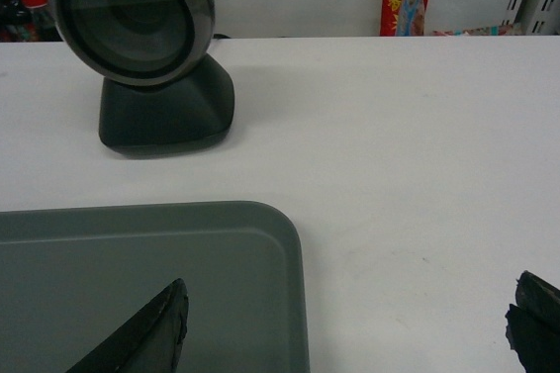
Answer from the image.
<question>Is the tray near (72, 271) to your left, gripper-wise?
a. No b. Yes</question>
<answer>b</answer>
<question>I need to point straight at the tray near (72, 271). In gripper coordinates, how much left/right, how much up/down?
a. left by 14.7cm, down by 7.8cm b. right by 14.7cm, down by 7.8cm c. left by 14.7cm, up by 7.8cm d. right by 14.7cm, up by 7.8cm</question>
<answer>a</answer>
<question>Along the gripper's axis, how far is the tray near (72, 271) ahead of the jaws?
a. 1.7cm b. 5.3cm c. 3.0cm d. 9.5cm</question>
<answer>d</answer>
